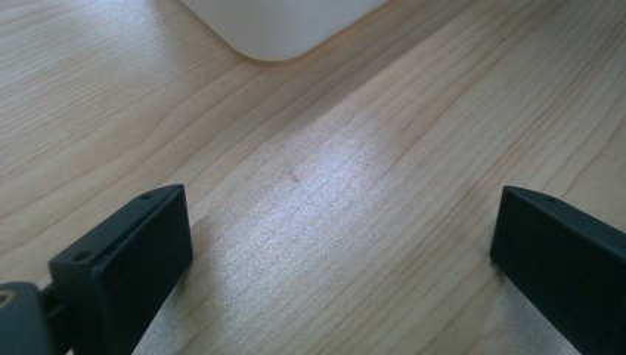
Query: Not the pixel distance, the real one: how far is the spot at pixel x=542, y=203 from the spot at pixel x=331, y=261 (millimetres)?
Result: The spot at pixel x=542, y=203 and the spot at pixel x=331, y=261 sit about 57 mm from each other.
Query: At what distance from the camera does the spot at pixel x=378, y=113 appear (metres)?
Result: The camera sees the spot at pixel x=378, y=113 at a depth of 0.122 m.
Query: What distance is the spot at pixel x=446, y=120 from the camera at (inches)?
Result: From the lens, the spot at pixel x=446, y=120 is about 4.8 in away.
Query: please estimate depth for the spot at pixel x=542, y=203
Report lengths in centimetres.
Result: The spot at pixel x=542, y=203 appears at a camera distance of 7.2 cm.
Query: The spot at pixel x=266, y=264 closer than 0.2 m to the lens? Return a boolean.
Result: true
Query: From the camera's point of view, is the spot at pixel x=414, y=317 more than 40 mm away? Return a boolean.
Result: true
